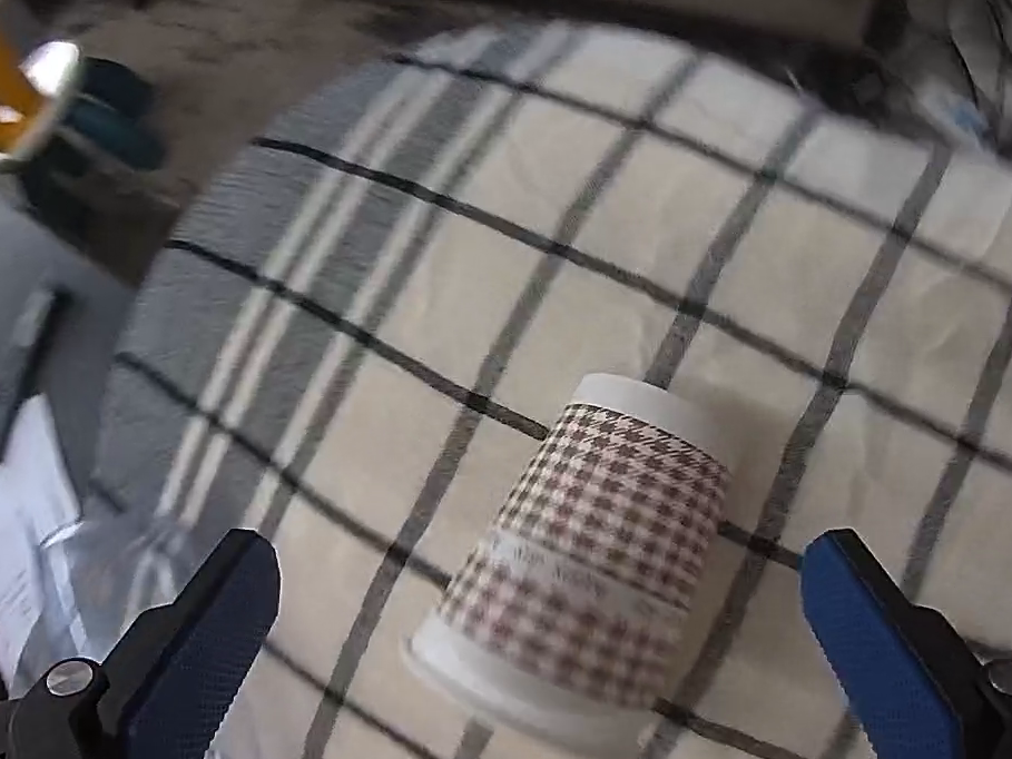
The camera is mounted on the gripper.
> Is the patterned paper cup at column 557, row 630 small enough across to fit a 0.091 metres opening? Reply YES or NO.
YES
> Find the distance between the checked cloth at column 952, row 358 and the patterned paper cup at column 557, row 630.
0.158 metres
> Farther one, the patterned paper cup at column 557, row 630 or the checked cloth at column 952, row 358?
The checked cloth
